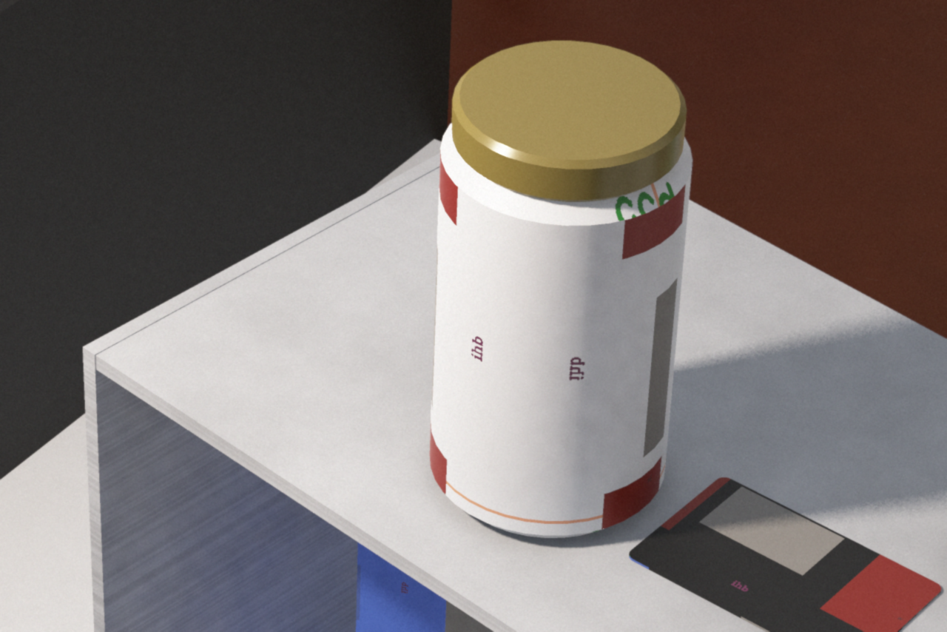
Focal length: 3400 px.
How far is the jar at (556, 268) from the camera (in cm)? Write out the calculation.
True span ≈ 15.7 cm
Endpoints: (533, 536), (576, 42)
Span in pixels = √((576 - 533)² + (536 - 42)²) = 496 px
Distance from the camera = focal length × true span / span in pixels = 3400 × 15.7 / 496 = 107.6 cm
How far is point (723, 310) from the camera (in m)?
1.190
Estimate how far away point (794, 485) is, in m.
1.112
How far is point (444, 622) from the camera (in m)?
1.213
